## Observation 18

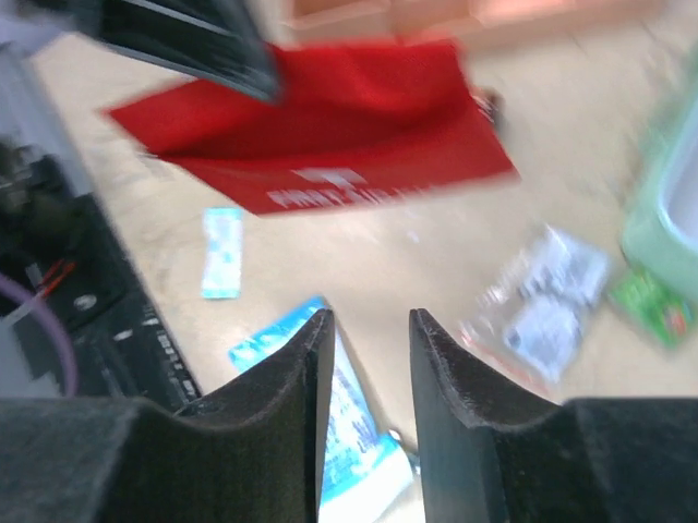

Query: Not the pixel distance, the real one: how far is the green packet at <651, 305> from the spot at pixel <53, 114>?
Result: Approximately 0.638 m.
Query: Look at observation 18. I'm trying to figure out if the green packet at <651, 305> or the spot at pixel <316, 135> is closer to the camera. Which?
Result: The spot at pixel <316, 135>, it seems.
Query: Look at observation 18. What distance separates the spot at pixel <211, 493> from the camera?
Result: Estimated at 0.050 m.
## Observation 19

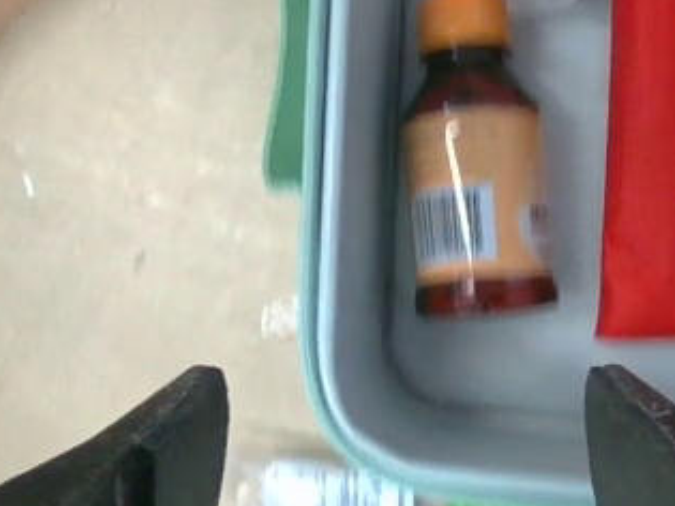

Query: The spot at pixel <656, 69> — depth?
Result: I'd say 0.281 m.
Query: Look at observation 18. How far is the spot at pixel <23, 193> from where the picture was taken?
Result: 0.405 m.
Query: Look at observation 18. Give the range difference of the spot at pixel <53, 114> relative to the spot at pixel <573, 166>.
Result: Estimated 0.160 m.
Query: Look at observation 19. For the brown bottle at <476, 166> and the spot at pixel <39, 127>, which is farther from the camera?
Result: Farther: the spot at pixel <39, 127>
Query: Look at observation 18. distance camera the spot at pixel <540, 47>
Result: Estimated at 0.442 m.
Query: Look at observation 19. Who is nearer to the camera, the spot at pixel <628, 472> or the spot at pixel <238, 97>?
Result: The spot at pixel <628, 472> is nearer the lens.
